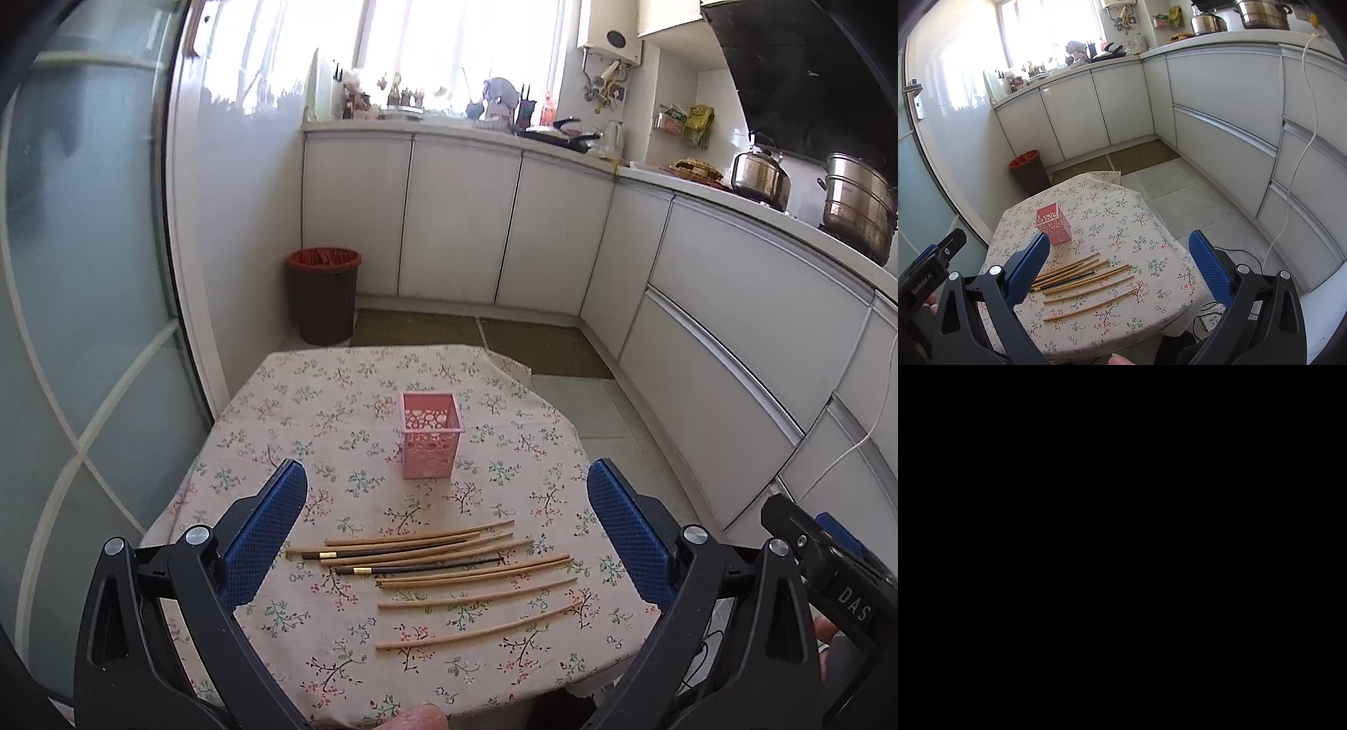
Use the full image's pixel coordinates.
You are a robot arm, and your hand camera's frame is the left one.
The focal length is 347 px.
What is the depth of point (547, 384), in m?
1.16
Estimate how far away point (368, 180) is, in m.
1.10
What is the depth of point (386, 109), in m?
1.31
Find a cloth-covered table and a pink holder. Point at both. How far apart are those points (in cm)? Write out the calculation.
Cloth-covered table: pixel (292, 393), depth ≈ 56.7 cm
Pink holder: pixel (430, 436), depth ≈ 41.8 cm
Difference in the image plane ≈ 25.7 cm
Depth difference = 56.7 − 41.8 = 14.9 cm
Distance = √(difference in the image plane² + depth difference²) = √(25.7² + 14.9²) = 29.7 cm
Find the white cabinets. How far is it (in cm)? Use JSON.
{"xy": [460, 225], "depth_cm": 122.6}
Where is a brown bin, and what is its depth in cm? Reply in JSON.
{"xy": [324, 295], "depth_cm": 105.5}
